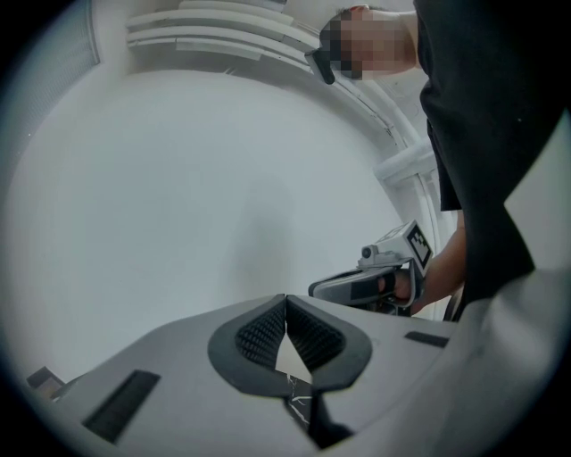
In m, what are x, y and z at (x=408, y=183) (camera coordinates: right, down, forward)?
(1.538, -0.569, 1.294)

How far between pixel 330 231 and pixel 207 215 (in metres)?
0.647

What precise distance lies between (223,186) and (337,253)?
70.8cm

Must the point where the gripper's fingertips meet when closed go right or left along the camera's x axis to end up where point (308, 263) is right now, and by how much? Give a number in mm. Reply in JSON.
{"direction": "right", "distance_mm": 107}

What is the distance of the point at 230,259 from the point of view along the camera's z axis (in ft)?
1.716

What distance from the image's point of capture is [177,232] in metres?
0.458

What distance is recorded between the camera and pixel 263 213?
2.048 feet

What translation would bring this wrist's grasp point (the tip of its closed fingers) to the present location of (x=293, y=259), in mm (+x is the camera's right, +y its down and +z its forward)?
(33, 94, 526)

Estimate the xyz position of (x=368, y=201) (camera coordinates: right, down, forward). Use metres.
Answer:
(0.704, -0.232, 1.019)

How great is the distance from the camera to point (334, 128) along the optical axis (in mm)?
1091

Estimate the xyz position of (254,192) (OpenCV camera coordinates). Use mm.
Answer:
(-148, -176, 629)

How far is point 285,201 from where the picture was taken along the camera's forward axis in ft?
2.255

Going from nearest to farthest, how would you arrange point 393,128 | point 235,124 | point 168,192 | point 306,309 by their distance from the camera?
point 306,309
point 168,192
point 235,124
point 393,128

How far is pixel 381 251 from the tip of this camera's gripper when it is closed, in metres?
0.152

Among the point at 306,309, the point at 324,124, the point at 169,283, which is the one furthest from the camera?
the point at 324,124

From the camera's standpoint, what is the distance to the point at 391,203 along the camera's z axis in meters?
1.204

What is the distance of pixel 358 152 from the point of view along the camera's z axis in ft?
3.792

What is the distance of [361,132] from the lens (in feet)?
4.414

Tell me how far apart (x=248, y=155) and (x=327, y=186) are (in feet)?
1.721

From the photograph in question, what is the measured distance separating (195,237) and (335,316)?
0.570 m

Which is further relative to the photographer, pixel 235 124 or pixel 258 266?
pixel 235 124

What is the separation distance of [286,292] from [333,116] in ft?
5.550

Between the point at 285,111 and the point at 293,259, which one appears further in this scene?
the point at 285,111

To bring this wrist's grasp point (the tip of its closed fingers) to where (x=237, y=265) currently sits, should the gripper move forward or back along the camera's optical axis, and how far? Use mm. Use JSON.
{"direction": "forward", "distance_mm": 419}

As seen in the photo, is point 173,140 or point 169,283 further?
point 173,140

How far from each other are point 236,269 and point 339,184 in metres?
0.849

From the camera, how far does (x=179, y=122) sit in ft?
1.742
